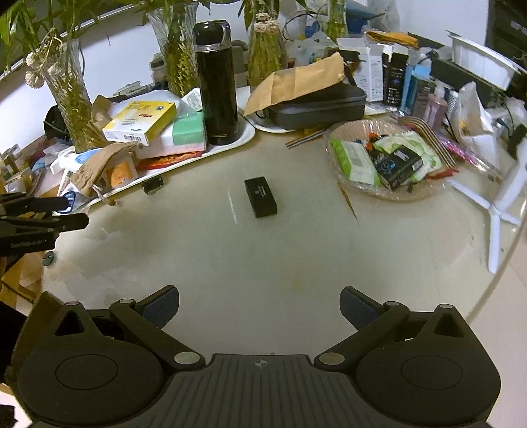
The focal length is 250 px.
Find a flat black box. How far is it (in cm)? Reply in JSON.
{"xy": [261, 197], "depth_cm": 34.4}
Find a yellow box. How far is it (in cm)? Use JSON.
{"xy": [140, 122], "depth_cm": 36.7}
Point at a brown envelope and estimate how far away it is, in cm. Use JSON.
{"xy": [296, 82], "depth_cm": 39.7}
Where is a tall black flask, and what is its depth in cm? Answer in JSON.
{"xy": [216, 82], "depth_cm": 36.6}
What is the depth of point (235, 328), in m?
0.245
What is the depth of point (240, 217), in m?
0.342
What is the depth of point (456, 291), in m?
0.242
